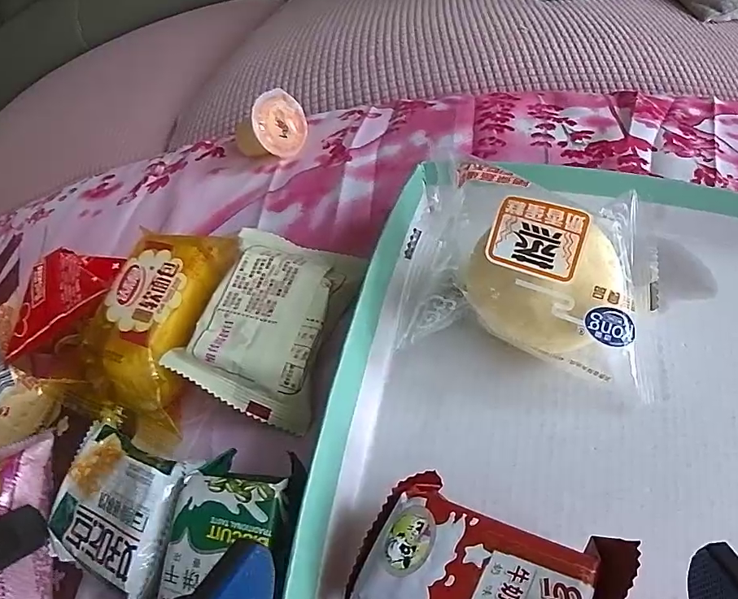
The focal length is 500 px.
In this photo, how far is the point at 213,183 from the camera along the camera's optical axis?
1.026ft

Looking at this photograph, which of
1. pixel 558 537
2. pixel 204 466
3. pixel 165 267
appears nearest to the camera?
pixel 558 537

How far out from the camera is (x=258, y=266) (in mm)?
210

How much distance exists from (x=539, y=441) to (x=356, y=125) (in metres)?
0.241

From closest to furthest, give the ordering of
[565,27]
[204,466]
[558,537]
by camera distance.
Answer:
[558,537], [204,466], [565,27]

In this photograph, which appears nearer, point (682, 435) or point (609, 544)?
point (609, 544)

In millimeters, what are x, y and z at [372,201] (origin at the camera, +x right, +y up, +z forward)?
(0, 51, 260)

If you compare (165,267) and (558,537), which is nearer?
(558,537)

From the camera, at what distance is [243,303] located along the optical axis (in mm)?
199

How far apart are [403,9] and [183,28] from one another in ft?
1.444

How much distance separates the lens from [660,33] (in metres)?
0.342

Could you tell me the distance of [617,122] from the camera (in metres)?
0.279

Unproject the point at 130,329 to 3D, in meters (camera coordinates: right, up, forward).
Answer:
(-0.096, -0.008, 0.184)

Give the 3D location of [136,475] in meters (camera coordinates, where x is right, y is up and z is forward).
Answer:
(-0.089, -0.059, 0.163)

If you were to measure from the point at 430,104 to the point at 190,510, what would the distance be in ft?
0.919

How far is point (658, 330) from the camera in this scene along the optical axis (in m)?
0.176

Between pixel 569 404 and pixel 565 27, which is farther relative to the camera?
pixel 565 27

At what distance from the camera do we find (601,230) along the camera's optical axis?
0.151m

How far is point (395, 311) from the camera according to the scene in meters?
0.189

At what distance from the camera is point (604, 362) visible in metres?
0.152

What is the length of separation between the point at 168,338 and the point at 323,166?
0.149m

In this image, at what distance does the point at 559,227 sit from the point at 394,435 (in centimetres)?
9.1

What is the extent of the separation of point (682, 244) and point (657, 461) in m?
0.112
